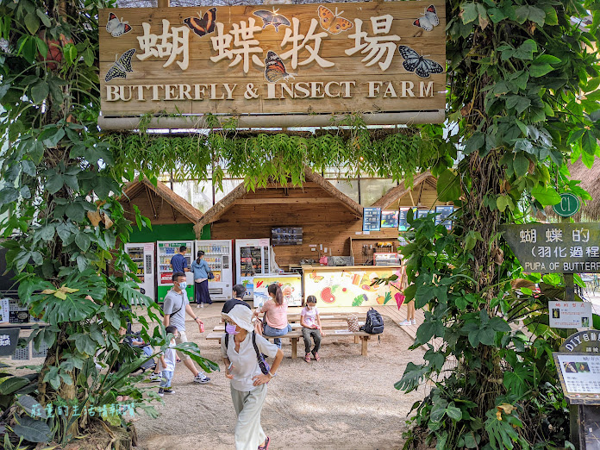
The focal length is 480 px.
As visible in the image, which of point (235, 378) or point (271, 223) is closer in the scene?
point (235, 378)

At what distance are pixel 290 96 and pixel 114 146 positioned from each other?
140 cm

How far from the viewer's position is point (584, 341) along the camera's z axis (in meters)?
3.06

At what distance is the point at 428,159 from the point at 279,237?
378 inches

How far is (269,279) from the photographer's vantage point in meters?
10.4

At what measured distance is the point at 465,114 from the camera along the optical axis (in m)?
3.54

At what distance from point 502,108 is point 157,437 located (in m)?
4.20

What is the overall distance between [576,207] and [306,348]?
16.2 feet

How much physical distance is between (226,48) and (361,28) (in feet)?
3.39

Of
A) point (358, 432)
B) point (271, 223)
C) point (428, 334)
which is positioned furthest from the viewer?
point (271, 223)

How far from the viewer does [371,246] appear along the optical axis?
13.5m

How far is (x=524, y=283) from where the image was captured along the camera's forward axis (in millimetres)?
3453

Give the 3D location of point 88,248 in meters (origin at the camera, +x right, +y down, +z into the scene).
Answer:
(-1.56, 0.17, 3.53)

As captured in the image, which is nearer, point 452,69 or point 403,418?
point 452,69

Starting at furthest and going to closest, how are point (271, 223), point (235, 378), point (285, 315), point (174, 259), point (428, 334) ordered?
point (271, 223)
point (174, 259)
point (285, 315)
point (235, 378)
point (428, 334)

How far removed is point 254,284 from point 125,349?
6.40 m

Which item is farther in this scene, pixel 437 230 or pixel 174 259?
pixel 174 259

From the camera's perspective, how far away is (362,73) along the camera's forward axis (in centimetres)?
363

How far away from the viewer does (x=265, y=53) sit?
363cm

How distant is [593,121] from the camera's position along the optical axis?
3.08m

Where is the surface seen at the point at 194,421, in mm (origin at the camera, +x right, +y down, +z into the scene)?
(-1122, 2084, 5082)

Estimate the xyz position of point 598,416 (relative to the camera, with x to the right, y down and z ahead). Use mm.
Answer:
(1811, 1163, 2900)

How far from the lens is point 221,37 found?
362 centimetres
